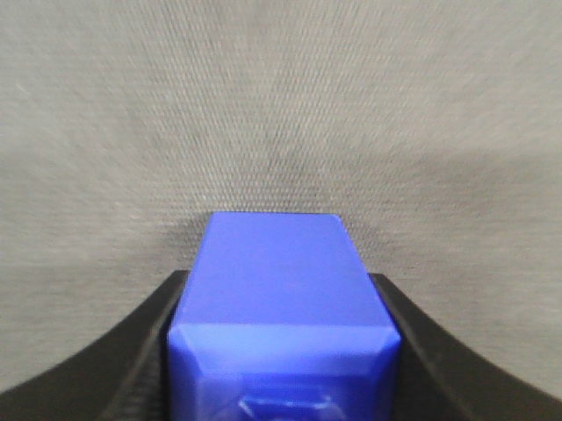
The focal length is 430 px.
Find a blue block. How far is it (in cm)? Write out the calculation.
Pixel: (284, 333)
Edges: (174, 316), (389, 316)
Size in pixels = 389 − 174 = 215 px
Actual size ≈ 4.2 cm
Distance from the camera = focal length × actual size / size in pixels = 430 × 4.2 / 215 = 8.4 cm
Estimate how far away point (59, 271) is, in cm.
17.2
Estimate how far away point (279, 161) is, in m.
0.167
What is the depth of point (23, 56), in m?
0.153
